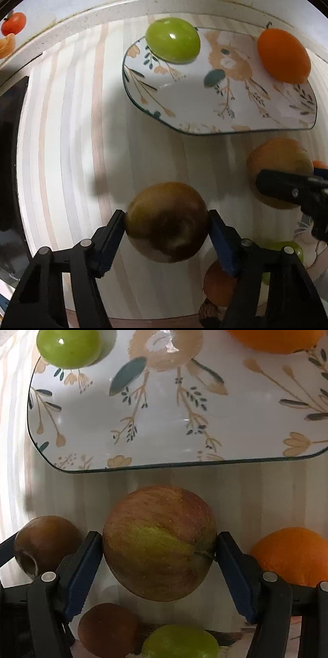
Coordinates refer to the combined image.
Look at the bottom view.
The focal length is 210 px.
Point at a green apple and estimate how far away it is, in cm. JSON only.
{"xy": [68, 339], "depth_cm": 11.9}
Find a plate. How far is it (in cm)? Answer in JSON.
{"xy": [227, 441], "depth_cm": 11.9}
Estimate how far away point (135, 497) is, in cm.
10.2
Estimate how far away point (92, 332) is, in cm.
12.6
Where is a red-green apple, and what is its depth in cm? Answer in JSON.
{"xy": [160, 542], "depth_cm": 8.5}
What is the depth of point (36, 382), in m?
0.16
